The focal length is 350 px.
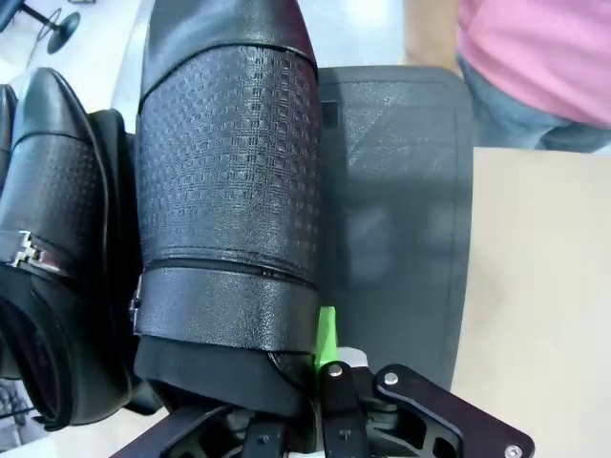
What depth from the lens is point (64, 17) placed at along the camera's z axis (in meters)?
1.808

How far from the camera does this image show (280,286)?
9.6 centimetres

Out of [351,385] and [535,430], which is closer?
[351,385]

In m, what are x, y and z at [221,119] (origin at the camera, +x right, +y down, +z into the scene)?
(-0.025, -0.034, 0.098)

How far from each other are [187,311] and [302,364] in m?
0.038

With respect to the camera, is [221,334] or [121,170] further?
[121,170]

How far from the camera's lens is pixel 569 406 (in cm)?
23.0

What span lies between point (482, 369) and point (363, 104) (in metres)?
0.235

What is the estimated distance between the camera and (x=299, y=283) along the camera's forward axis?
10.0 cm

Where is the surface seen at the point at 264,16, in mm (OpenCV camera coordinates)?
(-14, -73, 101)

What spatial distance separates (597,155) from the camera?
0.241m

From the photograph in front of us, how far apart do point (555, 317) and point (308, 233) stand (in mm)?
268

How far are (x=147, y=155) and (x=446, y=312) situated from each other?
0.172 m

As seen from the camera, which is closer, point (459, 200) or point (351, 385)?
point (351, 385)

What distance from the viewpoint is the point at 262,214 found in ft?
0.317

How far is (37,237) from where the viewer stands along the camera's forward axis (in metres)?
0.166

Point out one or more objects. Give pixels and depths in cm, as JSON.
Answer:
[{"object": "stand", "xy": [401, 192], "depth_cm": 18.2}]

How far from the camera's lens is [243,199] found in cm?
9.6
